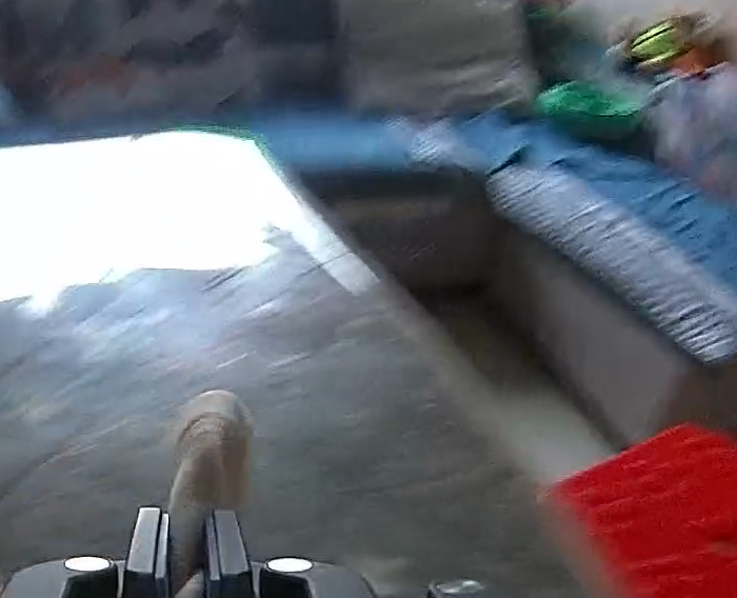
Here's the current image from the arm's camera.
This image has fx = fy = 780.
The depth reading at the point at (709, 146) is 1.79 meters.
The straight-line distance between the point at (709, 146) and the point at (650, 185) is 0.21 meters.
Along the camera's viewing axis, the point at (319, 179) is 1.62 meters out.
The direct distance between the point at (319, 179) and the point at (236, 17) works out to 0.63 meters.
